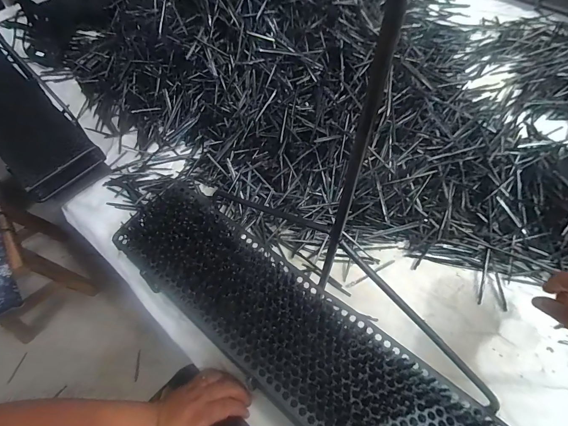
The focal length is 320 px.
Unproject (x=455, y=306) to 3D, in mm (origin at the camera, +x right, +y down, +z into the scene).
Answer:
(254, 141, 507)

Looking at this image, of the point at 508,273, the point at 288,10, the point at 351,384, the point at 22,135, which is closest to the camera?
the point at 351,384

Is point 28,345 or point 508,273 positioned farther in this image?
point 28,345

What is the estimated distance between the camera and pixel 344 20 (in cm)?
58.9

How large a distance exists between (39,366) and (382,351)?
39.76 inches

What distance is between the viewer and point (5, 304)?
673 millimetres

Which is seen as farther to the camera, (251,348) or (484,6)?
(484,6)

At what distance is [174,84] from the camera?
27.38 inches

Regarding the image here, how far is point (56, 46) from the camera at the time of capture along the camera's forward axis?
0.814 metres

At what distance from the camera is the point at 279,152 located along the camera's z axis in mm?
591

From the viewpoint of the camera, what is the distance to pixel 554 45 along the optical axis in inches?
33.05

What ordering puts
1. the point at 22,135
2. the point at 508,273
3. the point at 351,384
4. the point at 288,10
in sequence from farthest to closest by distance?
1. the point at 22,135
2. the point at 288,10
3. the point at 508,273
4. the point at 351,384

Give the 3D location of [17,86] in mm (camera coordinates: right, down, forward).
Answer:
(-760, -361, 834)

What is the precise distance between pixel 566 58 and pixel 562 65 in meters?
0.032

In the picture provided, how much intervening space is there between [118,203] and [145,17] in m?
0.533

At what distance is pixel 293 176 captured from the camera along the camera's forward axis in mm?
603

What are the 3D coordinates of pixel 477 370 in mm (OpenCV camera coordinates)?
(261, 215, 463)

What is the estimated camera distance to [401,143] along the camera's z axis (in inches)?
22.15

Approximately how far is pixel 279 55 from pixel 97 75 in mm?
494

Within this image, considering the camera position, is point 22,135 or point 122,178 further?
point 22,135

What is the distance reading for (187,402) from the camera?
0.426 m

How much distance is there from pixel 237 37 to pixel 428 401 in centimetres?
64.3

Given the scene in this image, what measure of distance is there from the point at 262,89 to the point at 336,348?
47.0cm
